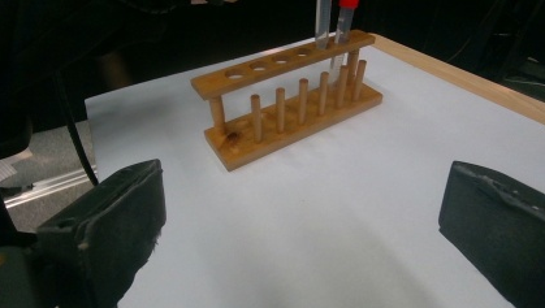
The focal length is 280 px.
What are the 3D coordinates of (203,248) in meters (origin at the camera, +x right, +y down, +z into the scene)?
(-0.060, 0.083, 0.246)

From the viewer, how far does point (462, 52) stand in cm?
134.7

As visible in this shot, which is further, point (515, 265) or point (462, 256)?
point (462, 256)

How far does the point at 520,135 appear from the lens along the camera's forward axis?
13.30 inches

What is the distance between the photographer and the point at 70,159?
125.6 centimetres

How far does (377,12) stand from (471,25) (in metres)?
0.43

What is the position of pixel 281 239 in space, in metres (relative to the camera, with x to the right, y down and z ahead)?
(0.008, 0.076, 0.249)

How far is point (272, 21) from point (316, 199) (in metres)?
1.16

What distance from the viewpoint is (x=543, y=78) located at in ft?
5.24

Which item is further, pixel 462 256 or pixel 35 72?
pixel 35 72

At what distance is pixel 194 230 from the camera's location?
0.26 m

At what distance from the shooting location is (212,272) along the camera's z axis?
230 millimetres

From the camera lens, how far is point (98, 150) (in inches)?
13.80

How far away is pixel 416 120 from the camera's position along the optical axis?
0.37 meters

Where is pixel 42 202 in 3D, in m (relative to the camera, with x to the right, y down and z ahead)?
(-0.892, 0.187, 1.088)

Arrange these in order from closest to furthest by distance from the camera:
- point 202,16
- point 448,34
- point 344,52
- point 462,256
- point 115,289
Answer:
point 115,289
point 462,256
point 344,52
point 202,16
point 448,34

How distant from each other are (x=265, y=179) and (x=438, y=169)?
18.7 centimetres

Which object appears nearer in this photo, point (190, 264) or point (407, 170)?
point (190, 264)

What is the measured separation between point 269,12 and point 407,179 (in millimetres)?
1143

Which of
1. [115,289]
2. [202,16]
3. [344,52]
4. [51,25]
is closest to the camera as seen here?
[115,289]

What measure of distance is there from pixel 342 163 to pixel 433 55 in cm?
141.6

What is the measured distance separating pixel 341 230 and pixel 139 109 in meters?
0.33

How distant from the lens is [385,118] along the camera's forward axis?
14.69 inches
